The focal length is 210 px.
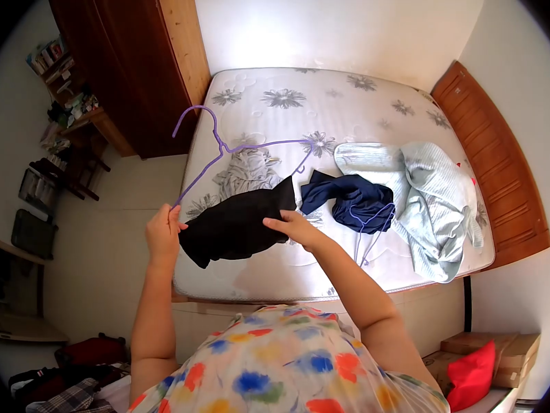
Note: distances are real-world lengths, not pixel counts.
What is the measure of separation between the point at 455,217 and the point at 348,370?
3.811 ft

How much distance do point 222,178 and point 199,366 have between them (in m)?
0.97

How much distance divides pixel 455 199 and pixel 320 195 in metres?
0.84

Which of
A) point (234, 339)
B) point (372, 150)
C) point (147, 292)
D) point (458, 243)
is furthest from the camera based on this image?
point (372, 150)

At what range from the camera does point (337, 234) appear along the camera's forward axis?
1002 millimetres

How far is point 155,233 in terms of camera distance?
0.33 meters

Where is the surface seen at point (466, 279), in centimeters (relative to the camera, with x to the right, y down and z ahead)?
(176.9, 65.3, 123.9)

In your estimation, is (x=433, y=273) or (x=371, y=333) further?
(x=433, y=273)

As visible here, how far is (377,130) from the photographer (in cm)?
129.2

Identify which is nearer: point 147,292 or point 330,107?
point 147,292

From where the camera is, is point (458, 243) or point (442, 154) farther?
point (442, 154)

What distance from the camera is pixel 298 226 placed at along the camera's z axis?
1.408 feet

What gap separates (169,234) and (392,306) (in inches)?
17.02

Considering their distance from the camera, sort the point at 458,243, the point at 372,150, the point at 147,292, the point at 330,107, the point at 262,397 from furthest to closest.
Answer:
the point at 330,107, the point at 372,150, the point at 458,243, the point at 147,292, the point at 262,397

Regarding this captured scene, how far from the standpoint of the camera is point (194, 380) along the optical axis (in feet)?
0.65

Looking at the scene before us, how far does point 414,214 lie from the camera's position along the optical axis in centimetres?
100.5

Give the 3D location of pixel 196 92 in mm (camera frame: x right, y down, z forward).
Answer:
(-587, -864, 1344)

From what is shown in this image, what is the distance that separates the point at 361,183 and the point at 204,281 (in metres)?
0.94

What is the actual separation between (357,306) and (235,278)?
0.67 metres

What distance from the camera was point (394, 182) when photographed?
1.11 meters

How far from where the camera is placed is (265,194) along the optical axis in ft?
1.51

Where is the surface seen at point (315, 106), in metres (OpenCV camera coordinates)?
(0.285, -0.717, 1.367)

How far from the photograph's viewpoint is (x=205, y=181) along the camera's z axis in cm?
109.9
